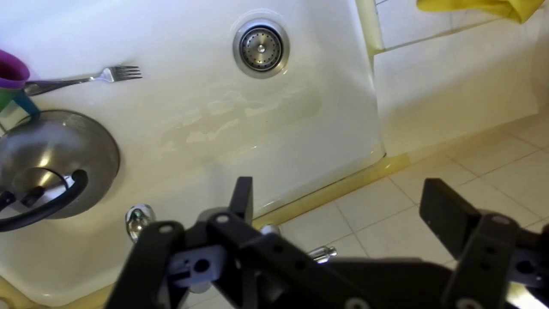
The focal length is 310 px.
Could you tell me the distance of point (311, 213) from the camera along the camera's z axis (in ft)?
1.876

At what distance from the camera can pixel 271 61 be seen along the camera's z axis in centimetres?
62.8

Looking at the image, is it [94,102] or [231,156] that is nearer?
[94,102]

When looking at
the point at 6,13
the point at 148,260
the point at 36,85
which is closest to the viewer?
the point at 148,260

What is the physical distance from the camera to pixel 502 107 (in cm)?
55.2

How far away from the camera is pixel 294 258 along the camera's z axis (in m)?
0.087

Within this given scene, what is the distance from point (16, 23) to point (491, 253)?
693 millimetres

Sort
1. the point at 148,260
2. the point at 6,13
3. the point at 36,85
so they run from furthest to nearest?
the point at 36,85, the point at 6,13, the point at 148,260

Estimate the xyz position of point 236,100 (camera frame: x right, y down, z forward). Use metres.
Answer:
(-0.084, -0.114, 0.647)

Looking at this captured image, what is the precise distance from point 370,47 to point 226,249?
0.446m

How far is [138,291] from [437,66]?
1.758ft

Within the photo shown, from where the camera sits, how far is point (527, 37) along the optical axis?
50.4cm

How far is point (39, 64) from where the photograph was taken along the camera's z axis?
55.1 centimetres

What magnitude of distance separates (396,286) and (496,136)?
0.611 metres

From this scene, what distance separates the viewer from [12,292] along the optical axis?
553 millimetres

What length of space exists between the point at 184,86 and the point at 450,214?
0.568 m

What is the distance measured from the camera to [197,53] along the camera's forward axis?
0.593 m

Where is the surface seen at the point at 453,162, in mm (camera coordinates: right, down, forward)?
(310, 12, 553)

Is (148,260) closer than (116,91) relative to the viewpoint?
Yes

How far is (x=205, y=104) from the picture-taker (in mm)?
639

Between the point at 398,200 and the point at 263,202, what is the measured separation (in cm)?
24.0

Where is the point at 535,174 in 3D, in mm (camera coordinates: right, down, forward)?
(393, 29, 478)
